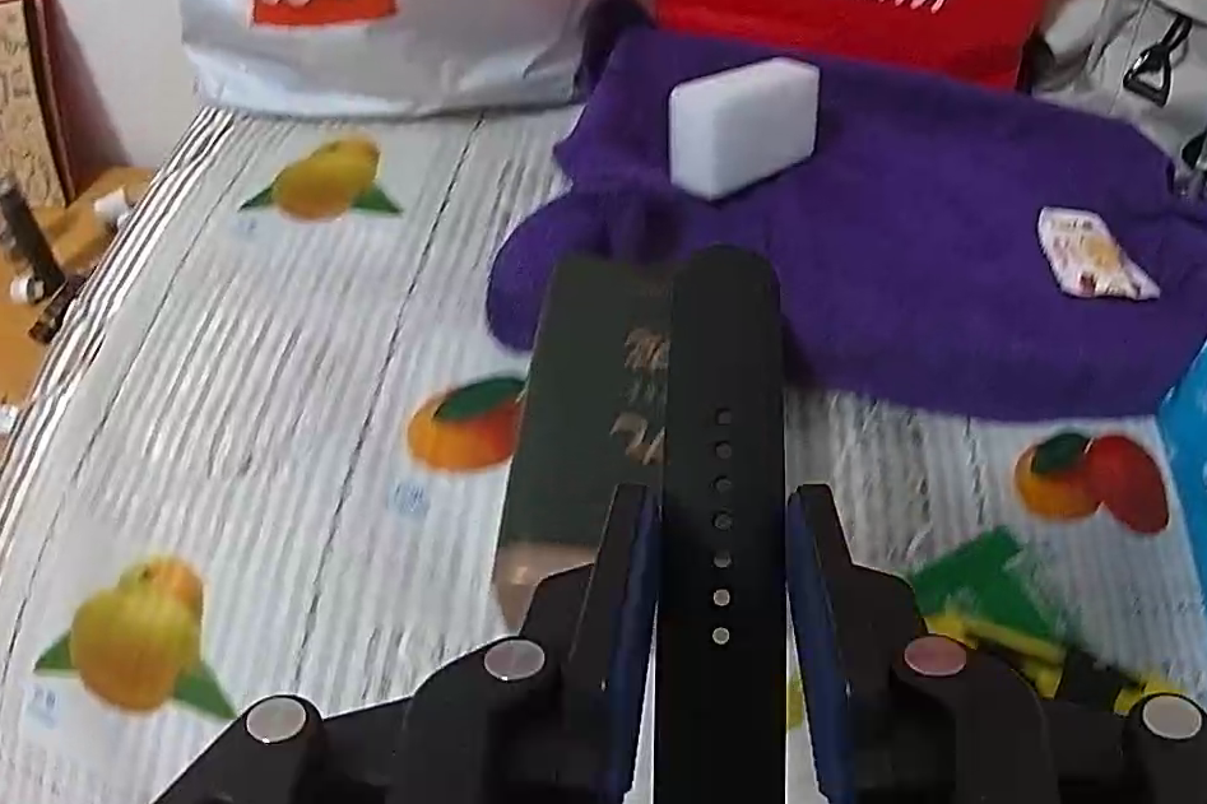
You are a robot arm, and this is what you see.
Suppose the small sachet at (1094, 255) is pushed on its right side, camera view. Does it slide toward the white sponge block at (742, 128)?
yes
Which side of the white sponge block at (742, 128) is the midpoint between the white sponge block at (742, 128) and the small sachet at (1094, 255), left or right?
right
